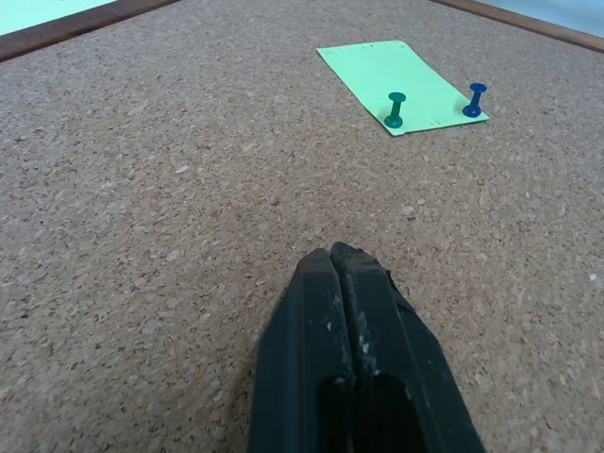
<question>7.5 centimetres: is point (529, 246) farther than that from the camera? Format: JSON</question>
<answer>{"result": true}</answer>
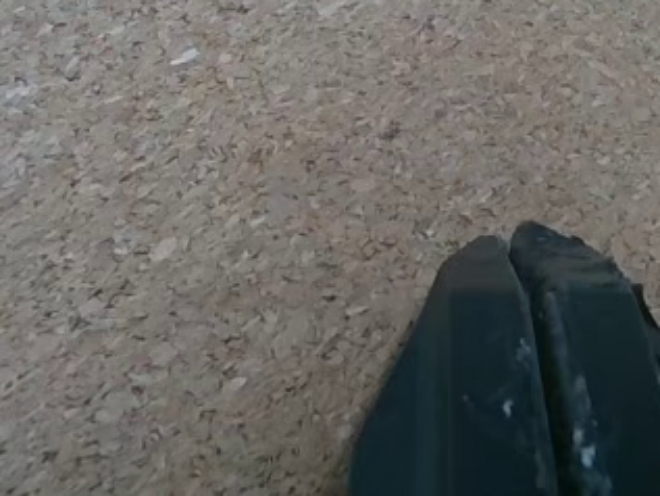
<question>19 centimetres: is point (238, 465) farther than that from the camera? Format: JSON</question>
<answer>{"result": false}</answer>
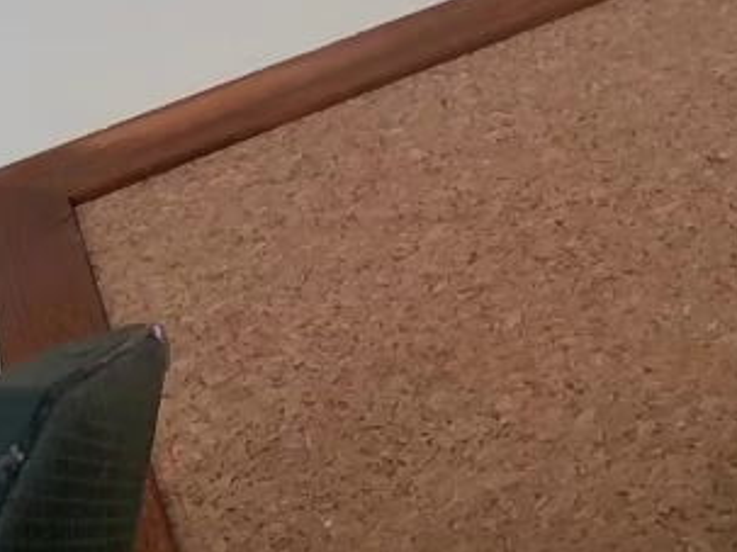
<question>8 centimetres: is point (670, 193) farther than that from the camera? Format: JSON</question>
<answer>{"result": true}</answer>
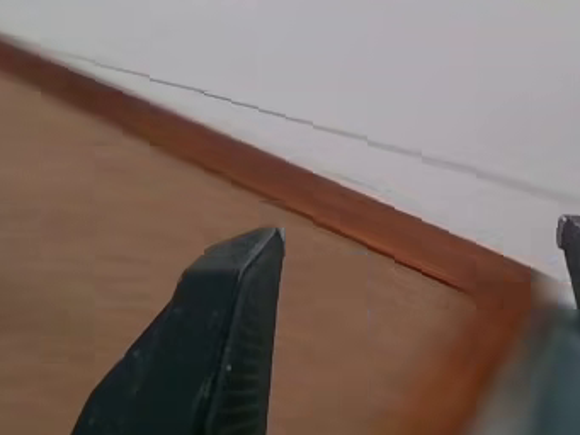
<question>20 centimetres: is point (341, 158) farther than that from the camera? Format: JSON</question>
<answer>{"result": true}</answer>
